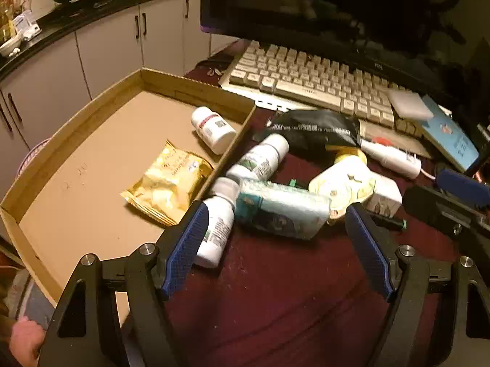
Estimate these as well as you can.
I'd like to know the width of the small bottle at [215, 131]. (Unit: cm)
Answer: 3.2 cm
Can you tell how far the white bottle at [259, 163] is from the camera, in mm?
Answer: 217 mm
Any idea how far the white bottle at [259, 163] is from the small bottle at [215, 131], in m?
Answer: 0.060 m
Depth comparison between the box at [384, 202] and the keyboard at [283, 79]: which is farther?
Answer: the keyboard
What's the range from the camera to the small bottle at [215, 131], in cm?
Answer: 23.1 cm
